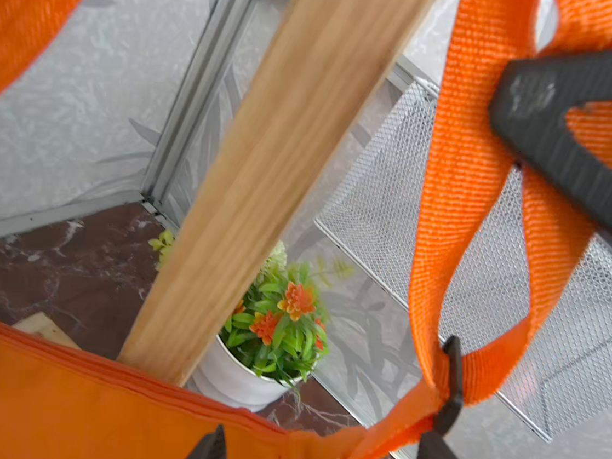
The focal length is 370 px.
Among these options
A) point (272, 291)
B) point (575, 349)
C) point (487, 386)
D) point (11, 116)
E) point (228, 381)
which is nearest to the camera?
point (487, 386)

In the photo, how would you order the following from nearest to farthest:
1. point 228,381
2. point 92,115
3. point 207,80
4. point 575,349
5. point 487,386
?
point 487,386
point 228,381
point 575,349
point 92,115
point 207,80

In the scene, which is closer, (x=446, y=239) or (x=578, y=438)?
(x=446, y=239)

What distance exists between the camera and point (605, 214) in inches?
3.27

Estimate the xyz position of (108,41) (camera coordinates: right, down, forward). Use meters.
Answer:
(-0.215, -0.192, 0.420)

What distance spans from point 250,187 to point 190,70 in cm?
42.9

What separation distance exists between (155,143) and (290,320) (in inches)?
16.15

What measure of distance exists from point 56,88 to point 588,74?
47.5cm

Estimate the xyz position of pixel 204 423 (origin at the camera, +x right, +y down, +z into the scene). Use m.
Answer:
(-0.054, 0.097, 0.195)

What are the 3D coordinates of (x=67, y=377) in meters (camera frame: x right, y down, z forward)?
(-0.156, 0.091, 0.245)

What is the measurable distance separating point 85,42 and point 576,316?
2.009 ft

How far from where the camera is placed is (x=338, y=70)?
150 millimetres

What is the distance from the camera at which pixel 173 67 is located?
1.707 ft

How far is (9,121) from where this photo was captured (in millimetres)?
390

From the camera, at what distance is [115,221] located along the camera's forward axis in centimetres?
52.7

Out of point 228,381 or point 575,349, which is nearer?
point 228,381

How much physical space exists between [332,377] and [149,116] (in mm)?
457

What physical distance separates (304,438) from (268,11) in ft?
1.628

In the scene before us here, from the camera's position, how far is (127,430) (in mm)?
219

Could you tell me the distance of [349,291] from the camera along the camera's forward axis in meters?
0.561

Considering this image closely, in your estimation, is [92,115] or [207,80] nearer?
[92,115]

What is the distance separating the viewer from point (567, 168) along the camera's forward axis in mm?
85

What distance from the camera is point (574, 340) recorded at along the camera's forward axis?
1.376 ft
